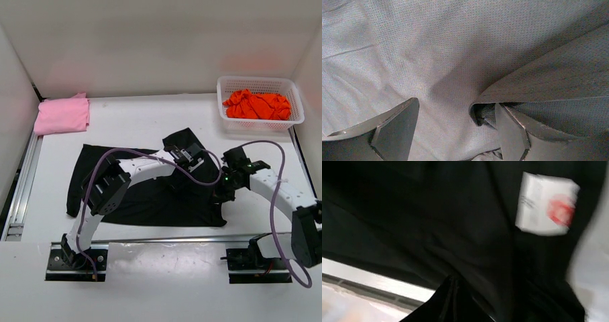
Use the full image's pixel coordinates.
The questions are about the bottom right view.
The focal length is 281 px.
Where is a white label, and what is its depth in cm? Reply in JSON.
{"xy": [547, 203], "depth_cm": 14.1}
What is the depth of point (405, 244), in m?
0.22
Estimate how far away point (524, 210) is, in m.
0.15
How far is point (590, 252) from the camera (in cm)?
15.5
